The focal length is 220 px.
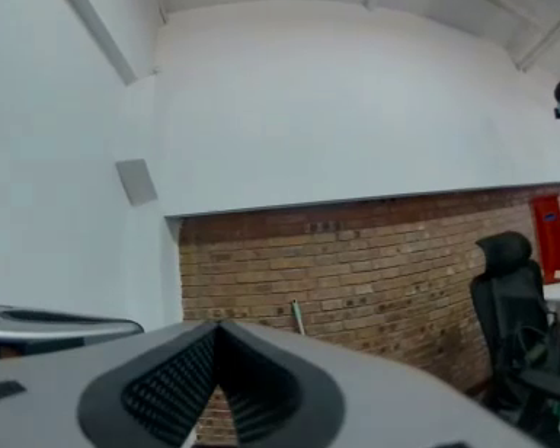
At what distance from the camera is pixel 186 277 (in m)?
1.068

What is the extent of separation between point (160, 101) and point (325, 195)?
1.038 m

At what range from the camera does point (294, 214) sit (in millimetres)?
1180

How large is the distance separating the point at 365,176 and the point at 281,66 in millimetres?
787

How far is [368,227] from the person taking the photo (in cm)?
122.1

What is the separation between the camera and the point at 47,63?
323mm

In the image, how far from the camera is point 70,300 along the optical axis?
477mm

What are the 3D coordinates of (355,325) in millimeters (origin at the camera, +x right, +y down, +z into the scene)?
(415, 530, 1147)

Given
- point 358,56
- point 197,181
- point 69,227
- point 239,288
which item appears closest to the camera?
point 69,227

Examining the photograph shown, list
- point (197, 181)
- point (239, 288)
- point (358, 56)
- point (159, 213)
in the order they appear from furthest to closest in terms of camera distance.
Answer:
point (358, 56) → point (239, 288) → point (197, 181) → point (159, 213)

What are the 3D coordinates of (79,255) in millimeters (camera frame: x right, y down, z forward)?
(-655, 120, 535)

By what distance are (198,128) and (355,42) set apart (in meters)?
1.214

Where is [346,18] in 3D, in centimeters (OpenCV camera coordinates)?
(59.0, -147.2, 127.1)

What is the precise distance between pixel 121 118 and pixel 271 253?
1.003 meters

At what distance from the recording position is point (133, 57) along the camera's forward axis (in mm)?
745

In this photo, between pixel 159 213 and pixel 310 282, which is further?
pixel 310 282

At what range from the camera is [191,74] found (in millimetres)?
1053

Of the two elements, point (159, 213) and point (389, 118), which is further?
point (389, 118)

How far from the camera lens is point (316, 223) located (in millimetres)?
1188

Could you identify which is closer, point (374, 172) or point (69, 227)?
point (69, 227)

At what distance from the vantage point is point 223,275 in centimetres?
109.4

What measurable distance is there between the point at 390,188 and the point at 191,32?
1.579m

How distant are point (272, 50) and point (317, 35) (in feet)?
1.165
